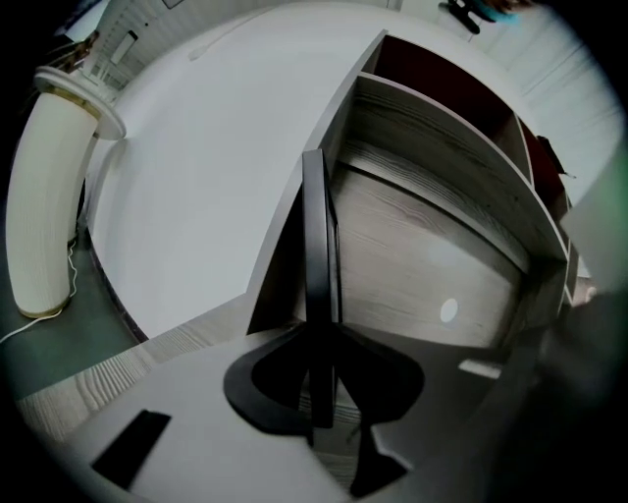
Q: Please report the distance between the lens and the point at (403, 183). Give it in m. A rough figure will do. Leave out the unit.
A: 0.22
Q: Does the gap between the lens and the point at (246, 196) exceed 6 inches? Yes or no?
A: yes
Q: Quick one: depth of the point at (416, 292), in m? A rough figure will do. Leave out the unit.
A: 0.23
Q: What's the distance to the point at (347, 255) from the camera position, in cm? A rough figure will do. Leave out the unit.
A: 24
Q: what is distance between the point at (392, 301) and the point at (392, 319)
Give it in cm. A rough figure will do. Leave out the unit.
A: 4
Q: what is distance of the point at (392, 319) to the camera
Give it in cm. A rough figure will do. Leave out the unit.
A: 24
